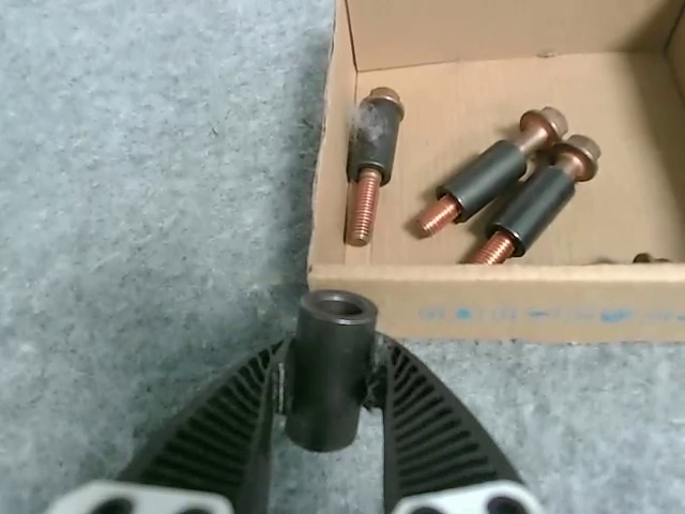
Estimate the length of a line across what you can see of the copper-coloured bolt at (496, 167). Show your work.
Actual size ~ 7.4 cm
Edge pixels: (421, 234), (560, 113)
Size in the image = sqrt((560 - 421)**2 + (234 - 113)**2) = 184 px
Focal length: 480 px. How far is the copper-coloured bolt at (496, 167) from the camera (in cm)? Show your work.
Depth = focal length * actual size / size in the image = 480 * 7.4 / 184 = 19.3 cm
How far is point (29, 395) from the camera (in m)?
0.181
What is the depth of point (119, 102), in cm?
25.7
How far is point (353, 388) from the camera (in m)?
0.118
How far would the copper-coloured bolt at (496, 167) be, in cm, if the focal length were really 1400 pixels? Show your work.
Depth = focal length * actual size / size in the image = 1400 * 7.4 / 184 = 56.3 cm
